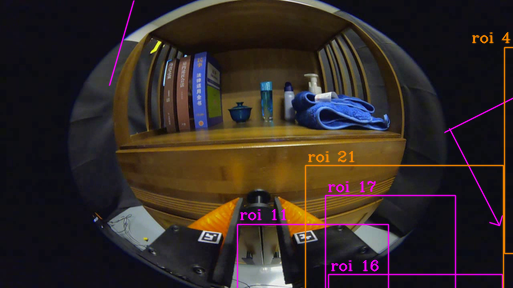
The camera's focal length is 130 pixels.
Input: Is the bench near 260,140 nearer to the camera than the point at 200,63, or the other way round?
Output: Going with the bench near 260,140.
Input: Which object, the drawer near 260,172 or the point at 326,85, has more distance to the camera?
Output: The point at 326,85, it's more distant.
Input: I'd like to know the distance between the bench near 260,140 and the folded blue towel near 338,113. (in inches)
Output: It's about 5.3 in.
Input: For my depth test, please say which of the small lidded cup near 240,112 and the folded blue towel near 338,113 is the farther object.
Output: The small lidded cup is further away.
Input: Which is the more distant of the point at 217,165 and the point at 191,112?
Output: The point at 191,112 is the more distant one.
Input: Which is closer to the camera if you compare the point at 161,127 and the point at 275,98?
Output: The point at 161,127 is the nearer one.
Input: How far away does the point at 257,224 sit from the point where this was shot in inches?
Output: The depth is 4.8 in.
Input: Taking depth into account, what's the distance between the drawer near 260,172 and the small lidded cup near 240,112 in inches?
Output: Somewhere around 10.4 in.
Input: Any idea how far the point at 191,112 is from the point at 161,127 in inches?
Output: I get 3.9 in.
